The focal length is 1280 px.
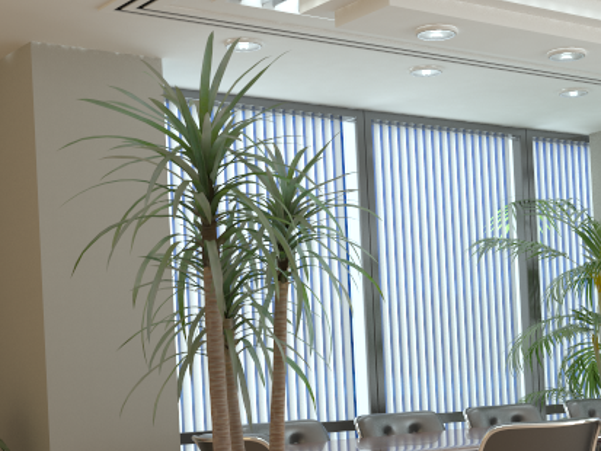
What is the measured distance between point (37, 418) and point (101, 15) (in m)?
2.25

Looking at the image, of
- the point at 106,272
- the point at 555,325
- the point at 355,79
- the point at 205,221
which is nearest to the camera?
the point at 205,221

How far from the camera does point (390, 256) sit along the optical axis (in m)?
9.66

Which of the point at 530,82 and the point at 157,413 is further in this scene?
the point at 530,82

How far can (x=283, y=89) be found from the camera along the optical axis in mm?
8859

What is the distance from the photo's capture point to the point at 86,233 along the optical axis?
7569 mm

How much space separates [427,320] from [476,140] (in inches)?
61.4

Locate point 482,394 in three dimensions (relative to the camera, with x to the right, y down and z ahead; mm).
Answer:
(1428, 1333, 9999)

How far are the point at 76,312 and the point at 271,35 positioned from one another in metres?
1.91

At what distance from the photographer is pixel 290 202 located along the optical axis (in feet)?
12.4

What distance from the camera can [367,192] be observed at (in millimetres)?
9500

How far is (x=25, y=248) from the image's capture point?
24.9ft

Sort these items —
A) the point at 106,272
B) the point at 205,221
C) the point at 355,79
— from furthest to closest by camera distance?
the point at 355,79, the point at 106,272, the point at 205,221

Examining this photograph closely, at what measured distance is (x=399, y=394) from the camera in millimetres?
9560

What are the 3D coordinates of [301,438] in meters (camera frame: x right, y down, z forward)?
(0.00, 1.21, 7.29)

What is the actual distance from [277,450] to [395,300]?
19.7 ft

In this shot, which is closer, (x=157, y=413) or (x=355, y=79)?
(x=157, y=413)

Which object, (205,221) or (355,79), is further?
(355,79)

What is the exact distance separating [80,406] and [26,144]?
1.50m

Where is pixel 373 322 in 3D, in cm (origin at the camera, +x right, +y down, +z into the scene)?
(53, 70, 937)

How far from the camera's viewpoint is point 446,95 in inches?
360

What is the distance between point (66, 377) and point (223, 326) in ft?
12.4

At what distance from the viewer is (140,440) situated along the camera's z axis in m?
7.57
